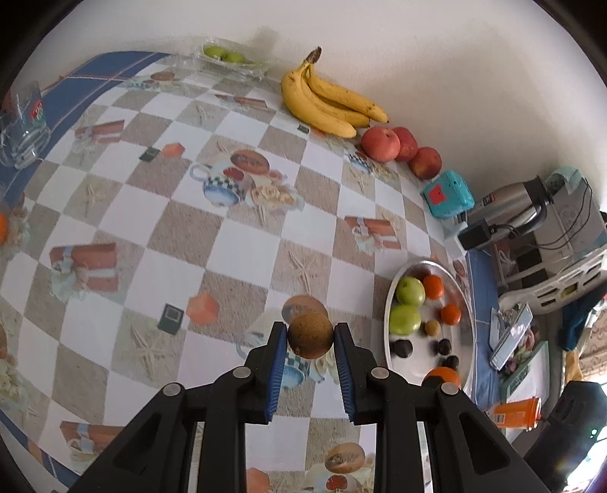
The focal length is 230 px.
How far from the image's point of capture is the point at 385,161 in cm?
39.0

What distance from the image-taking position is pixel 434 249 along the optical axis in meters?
0.389

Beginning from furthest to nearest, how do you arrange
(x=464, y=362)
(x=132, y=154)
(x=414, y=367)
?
1. (x=464, y=362)
2. (x=414, y=367)
3. (x=132, y=154)

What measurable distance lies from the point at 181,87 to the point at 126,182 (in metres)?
0.222

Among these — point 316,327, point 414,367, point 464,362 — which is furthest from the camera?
point 464,362

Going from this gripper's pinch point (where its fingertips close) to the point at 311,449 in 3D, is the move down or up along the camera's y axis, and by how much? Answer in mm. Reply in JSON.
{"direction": "down", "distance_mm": 151}

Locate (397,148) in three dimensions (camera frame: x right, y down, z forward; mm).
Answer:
(165, -219, 366)

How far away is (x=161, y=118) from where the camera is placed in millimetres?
231

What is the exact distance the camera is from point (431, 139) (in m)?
0.454

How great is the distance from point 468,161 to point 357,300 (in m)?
0.542

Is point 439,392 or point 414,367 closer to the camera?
point 439,392

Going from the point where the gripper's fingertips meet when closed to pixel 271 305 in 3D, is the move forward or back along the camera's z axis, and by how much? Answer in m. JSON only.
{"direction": "forward", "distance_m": 0.095}

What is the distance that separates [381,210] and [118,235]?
357 millimetres

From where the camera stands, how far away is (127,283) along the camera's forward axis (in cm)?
16.8

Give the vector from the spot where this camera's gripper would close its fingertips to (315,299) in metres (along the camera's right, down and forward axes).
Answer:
(0.009, 0.000, 0.119)

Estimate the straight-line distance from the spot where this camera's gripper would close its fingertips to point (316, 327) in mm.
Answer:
17

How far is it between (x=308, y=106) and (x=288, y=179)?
0.162 meters

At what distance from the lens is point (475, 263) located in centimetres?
47.2

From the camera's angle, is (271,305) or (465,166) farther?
(465,166)

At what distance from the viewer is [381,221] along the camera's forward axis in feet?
1.116

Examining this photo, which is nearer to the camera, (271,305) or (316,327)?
(316,327)

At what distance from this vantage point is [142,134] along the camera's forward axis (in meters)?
0.213

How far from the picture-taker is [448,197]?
386 millimetres

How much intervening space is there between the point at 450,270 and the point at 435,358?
18.4cm

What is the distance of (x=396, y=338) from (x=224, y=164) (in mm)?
312

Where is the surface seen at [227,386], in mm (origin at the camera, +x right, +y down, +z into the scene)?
(-26, 39, 66)

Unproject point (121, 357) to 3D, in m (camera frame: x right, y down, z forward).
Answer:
(-0.162, 0.079, 0.145)
